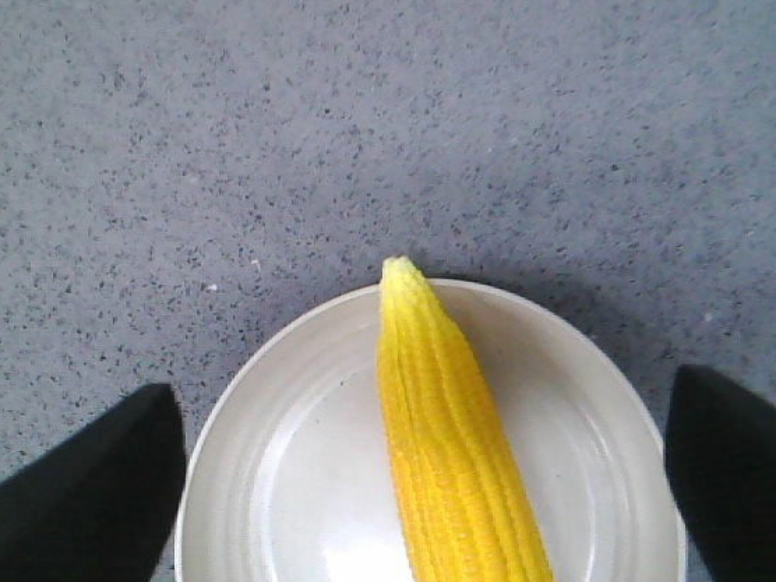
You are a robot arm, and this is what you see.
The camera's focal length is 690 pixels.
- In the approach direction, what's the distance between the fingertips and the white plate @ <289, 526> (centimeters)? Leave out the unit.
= 12.8
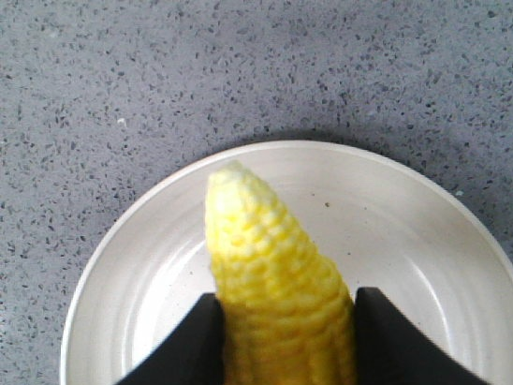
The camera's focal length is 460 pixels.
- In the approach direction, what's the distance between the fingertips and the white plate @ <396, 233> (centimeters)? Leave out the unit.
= 8.3
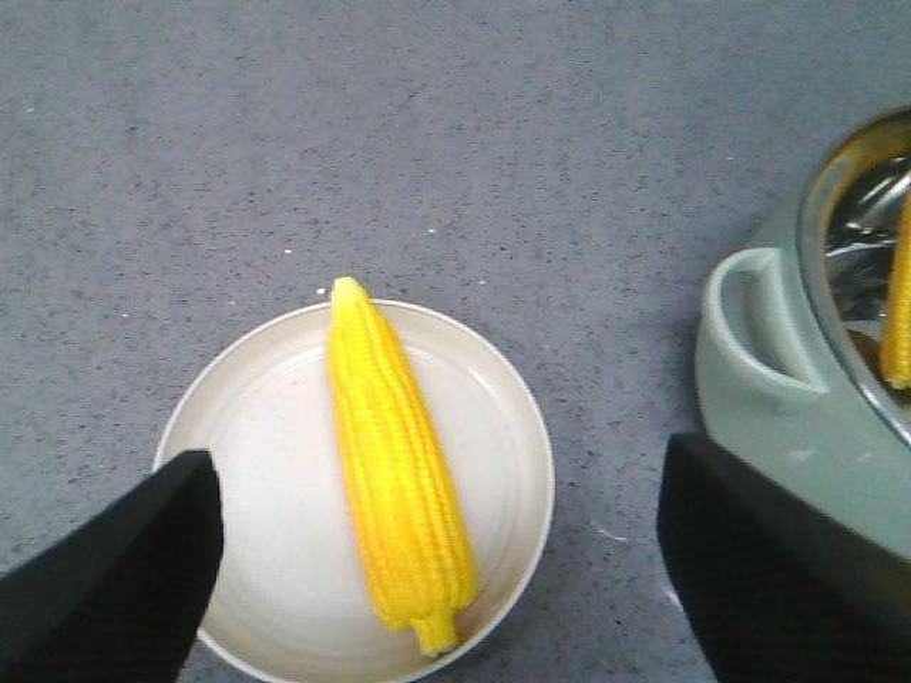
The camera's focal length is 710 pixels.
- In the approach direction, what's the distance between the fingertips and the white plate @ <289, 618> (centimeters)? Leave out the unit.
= 15.1
